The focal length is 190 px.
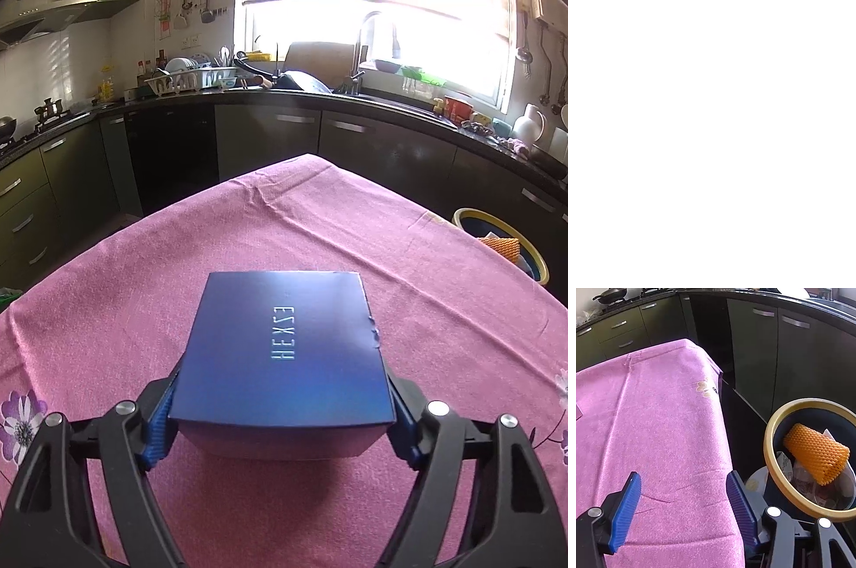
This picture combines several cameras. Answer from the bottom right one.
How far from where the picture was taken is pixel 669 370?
34.9cm

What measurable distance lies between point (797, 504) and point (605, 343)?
1883mm

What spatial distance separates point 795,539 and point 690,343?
0.43 metres

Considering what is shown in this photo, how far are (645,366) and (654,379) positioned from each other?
6.4 cm

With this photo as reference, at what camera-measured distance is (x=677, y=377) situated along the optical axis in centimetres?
33.0

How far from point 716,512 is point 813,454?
0.20 metres

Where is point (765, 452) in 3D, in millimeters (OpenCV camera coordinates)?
(73, 34, 262)

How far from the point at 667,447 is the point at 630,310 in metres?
1.72

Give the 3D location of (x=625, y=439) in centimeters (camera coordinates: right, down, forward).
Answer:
(-12.4, 1.6, 23.5)

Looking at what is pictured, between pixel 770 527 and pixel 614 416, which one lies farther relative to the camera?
pixel 614 416

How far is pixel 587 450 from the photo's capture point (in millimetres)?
225

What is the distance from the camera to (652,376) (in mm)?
345

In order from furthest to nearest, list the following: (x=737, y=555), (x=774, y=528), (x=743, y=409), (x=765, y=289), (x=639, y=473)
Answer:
(x=743, y=409), (x=765, y=289), (x=639, y=473), (x=737, y=555), (x=774, y=528)

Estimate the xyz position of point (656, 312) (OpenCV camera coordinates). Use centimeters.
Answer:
(-51.8, -111.5, 145.2)

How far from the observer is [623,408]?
0.28m

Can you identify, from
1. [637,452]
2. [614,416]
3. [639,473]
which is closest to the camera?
[639,473]

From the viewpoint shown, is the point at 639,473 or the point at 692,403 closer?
the point at 639,473

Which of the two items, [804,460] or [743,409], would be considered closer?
[804,460]

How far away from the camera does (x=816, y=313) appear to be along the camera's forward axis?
0.45 metres

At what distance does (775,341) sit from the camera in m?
0.72

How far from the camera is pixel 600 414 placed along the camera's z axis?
28.1 cm

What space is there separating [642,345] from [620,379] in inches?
59.76

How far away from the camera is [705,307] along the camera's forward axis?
113.0 cm
